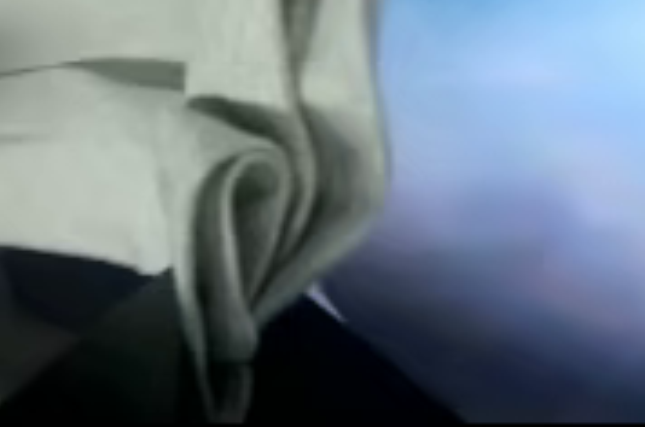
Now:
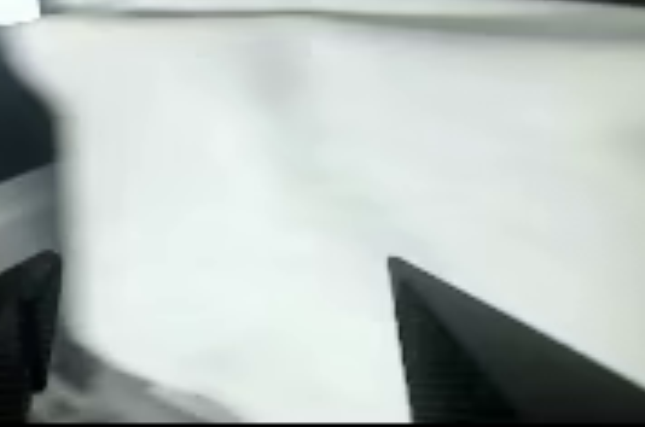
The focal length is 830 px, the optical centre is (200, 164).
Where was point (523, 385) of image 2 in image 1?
on the gripper
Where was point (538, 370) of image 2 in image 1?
on the gripper
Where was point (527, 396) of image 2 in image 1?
on the gripper
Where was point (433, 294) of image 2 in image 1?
on the gripper
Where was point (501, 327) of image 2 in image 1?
on the gripper
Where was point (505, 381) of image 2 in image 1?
on the gripper
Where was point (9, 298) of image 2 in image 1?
on the gripper
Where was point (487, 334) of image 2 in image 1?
on the gripper
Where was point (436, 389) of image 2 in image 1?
on the gripper
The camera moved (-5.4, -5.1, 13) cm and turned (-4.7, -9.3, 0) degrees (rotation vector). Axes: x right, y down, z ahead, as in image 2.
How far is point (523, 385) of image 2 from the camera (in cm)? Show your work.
In image 1: it moves with the camera, so can't triangulate
Depth by eye: about 11.0 cm
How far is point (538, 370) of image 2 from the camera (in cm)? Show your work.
In image 1: it moves with the camera, so can't triangulate
Depth by eye: about 11.4 cm
